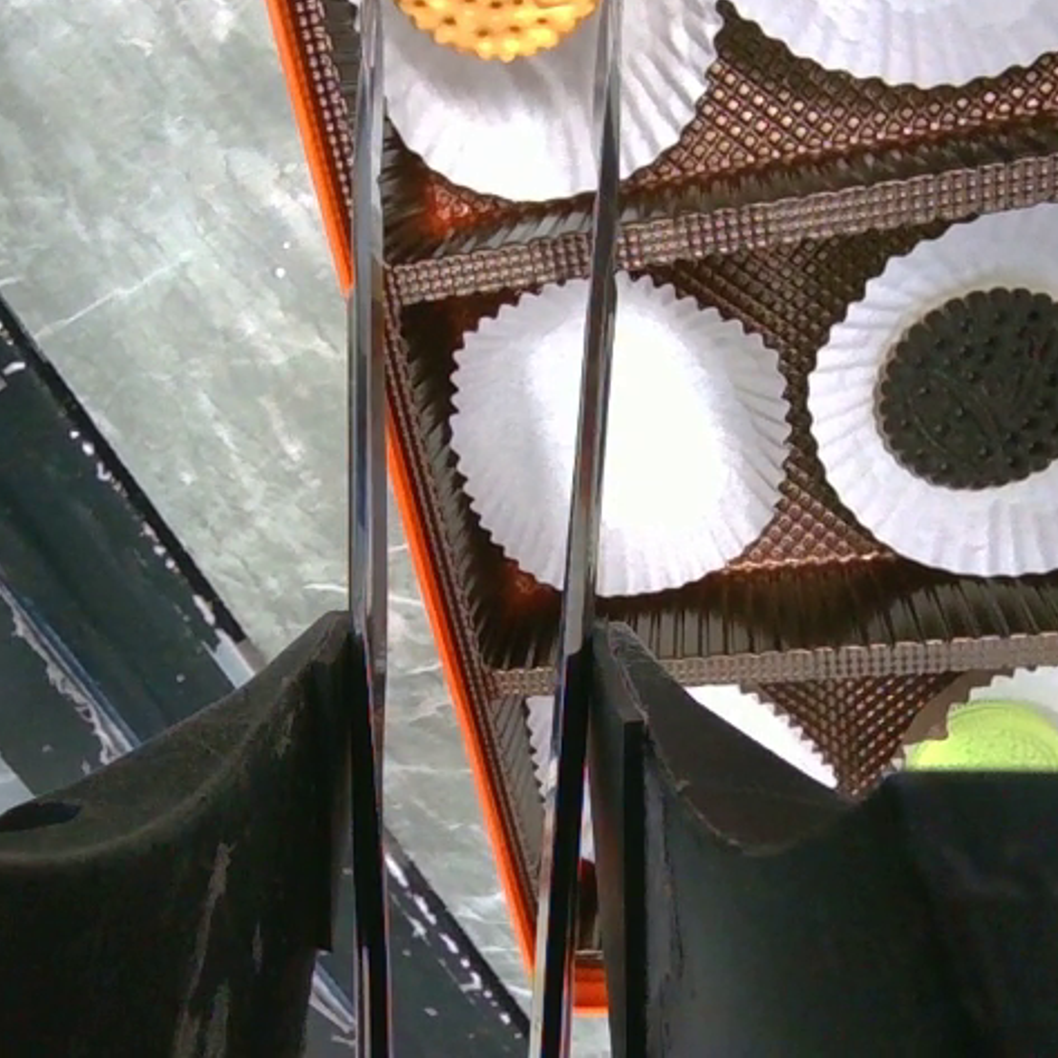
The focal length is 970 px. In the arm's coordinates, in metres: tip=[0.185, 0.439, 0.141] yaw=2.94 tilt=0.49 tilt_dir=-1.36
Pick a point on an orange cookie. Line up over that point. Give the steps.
Orange cookie: pixel (511, 27)
Spot straight below the gripper: (598, 395)
Error right in the image ≈ -0.012 m
Error up in the image ≈ 0.086 m
Image right, in the arm's axes = (cos(yaw), sin(yaw)) = (cos(2.94), sin(2.94)) = (-0.980, 0.200)
Image up, in the arm's axes = (-sin(yaw), cos(yaw)) = (-0.200, -0.980)
Move = error right × image right + error up × image up = -0.012 × (-0.980, 0.200) + 0.086 × (-0.200, -0.980) = (-0.005, -0.087) m
Goal = tip + move = (0.185, 0.439) + (-0.005, -0.087) = (0.180, 0.352) m
Length of the move = √((-0.005)² + (-0.087)²) = 0.087 m
Lined up to begin with (within 0.02 m)? 0.087 ≥ 0.02, so no
